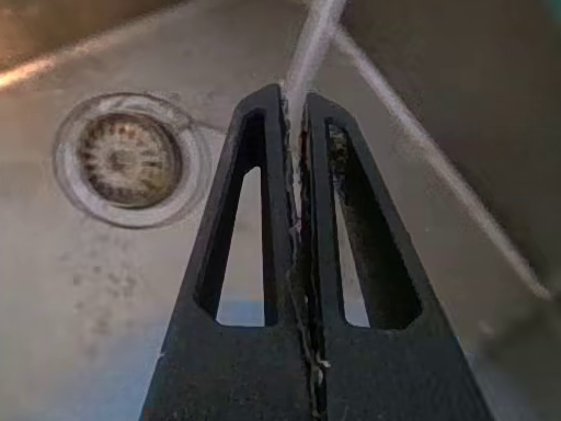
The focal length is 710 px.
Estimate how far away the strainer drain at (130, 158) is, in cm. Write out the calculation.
Real size: about 10.7 cm
Edge pixels: (130, 93), (130, 227)
Apparent size = 227 - 93 = 134 px
Depth = focal length * real size / apparent size = 710 * 10.7 / 134 = 56.7 cm
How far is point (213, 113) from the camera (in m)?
0.578
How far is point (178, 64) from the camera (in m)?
0.584
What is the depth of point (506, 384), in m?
0.512
